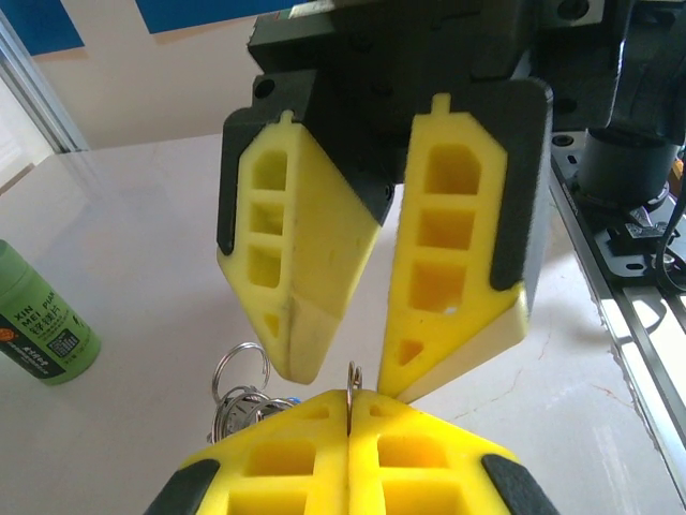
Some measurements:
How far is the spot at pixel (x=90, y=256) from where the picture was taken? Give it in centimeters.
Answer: 44 centimeters.
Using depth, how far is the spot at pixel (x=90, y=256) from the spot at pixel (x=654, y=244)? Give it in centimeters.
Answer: 51 centimeters.
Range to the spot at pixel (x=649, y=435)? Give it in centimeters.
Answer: 22 centimeters.
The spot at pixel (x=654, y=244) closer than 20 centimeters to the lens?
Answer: No.
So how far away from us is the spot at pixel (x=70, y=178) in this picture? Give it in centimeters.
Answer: 59 centimeters.
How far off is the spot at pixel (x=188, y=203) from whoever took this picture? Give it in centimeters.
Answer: 48 centimeters.
